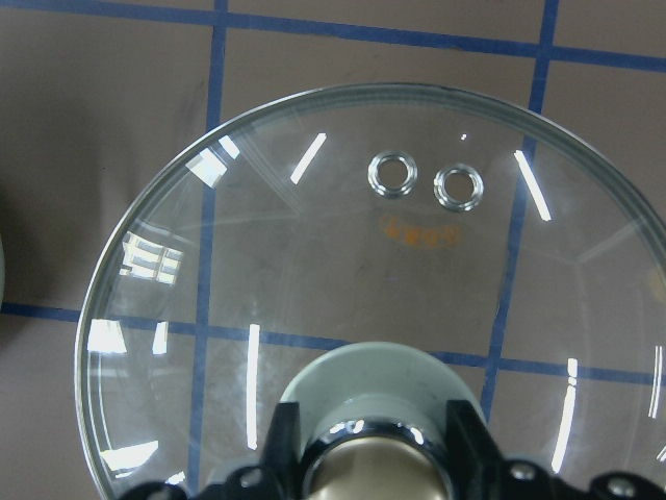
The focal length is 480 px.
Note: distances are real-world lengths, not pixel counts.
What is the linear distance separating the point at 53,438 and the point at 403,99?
16.13 inches

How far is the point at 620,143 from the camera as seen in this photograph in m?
0.355

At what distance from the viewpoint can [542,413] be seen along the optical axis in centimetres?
36.6

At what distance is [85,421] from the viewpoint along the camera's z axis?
0.197m

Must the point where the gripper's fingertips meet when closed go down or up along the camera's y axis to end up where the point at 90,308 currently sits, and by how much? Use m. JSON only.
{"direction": "up", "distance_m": 0.035}

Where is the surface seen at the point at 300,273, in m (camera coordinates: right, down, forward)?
(-0.028, 0.019, 0.344)

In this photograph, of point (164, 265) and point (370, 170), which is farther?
point (370, 170)

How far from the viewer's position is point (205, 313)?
1.185 feet

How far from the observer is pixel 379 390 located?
0.149 m

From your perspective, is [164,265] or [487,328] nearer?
[164,265]

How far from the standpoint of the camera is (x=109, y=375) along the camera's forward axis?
20.9 centimetres

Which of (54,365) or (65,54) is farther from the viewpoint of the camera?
(54,365)

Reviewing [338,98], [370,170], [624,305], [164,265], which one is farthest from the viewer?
[624,305]

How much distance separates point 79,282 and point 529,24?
1.294 feet

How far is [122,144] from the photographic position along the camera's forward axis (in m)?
0.366

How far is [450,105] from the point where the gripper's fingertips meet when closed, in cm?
13.6

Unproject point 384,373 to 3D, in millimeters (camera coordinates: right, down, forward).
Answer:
(14, 40, 153)

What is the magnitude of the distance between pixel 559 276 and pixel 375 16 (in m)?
0.230

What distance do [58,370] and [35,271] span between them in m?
0.085

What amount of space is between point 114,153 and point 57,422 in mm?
234

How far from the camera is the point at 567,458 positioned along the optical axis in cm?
35.0

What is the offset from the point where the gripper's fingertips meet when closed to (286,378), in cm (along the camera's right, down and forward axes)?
(-4.9, 3.5, 18.6)

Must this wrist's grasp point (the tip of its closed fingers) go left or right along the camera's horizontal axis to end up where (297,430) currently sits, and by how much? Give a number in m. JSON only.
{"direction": "left", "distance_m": 0.023}

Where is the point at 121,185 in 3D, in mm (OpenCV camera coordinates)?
(-168, -47, 371)

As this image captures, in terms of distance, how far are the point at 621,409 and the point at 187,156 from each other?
348mm

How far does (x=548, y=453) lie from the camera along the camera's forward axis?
1.159 ft

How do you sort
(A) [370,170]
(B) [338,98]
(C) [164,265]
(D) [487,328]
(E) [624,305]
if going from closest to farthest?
(B) [338,98], (C) [164,265], (A) [370,170], (E) [624,305], (D) [487,328]
